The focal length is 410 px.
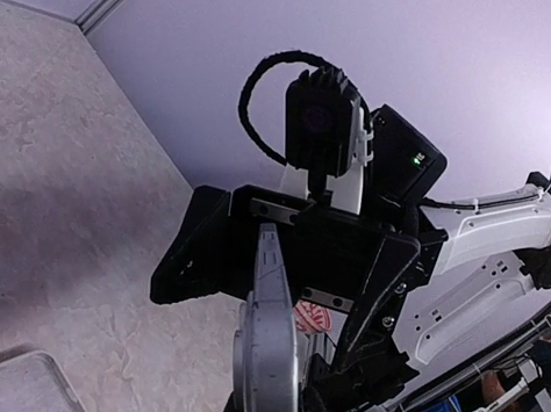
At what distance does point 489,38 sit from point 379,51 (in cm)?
20.9

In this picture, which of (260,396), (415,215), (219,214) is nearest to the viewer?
(260,396)

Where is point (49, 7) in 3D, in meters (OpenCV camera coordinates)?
(-0.399, -0.352, 0.591)

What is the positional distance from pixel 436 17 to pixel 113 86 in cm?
56.8

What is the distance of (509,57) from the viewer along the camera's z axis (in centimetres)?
62.2

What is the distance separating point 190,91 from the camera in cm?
71.5

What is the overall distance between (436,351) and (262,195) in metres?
0.384

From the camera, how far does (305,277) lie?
243mm

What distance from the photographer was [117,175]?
48.3 centimetres

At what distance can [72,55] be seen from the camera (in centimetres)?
56.1

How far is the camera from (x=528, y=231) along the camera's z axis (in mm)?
386

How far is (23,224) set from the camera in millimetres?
298

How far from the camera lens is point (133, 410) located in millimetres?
279

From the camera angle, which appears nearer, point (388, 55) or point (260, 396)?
point (260, 396)

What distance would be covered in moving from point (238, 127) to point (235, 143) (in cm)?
3.0

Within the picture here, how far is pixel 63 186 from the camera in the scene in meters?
0.374

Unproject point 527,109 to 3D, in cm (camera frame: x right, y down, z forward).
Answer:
(45.7, -17.3, 63.5)

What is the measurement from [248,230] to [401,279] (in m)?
0.094

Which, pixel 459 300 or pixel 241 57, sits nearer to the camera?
pixel 459 300

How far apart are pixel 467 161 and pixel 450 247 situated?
0.386 m

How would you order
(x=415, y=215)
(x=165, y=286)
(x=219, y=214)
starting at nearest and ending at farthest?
1. (x=165, y=286)
2. (x=219, y=214)
3. (x=415, y=215)

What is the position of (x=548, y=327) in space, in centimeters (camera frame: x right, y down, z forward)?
(54.9, 24.6, 67.6)

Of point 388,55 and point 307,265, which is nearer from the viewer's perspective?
point 307,265
